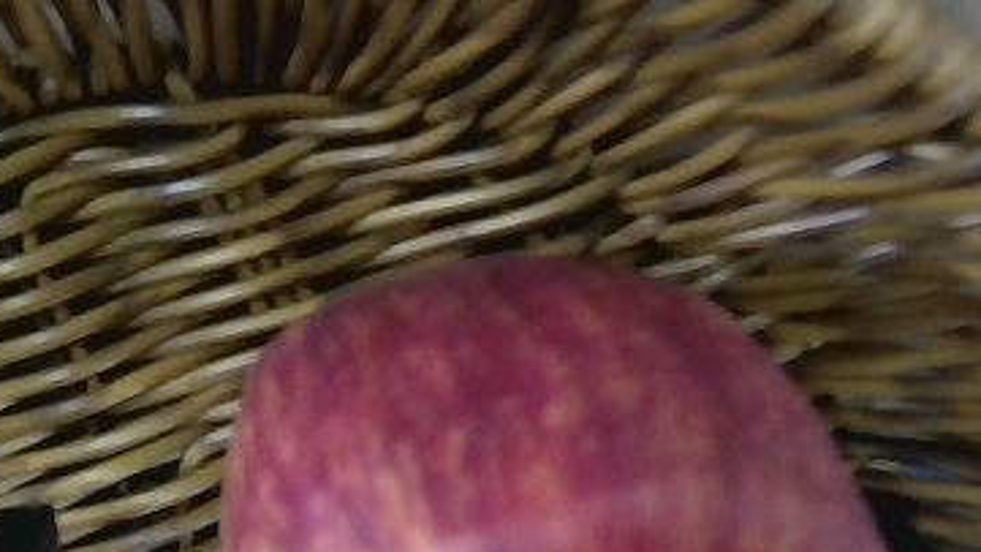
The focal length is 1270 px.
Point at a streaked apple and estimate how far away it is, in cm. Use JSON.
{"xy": [550, 539], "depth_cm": 11.1}
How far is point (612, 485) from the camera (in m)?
0.11
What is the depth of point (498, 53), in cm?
15.2
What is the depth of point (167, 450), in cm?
17.3
